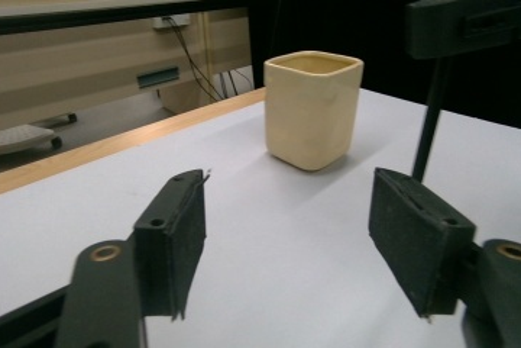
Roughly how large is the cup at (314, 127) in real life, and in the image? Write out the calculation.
Actual size ≈ 13.8 cm
Edges: (314, 51), (314, 170)
Size in the image = 170 - 51 = 119 px
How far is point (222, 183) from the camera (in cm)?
33.5
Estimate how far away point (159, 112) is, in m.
2.046
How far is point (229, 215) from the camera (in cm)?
29.3
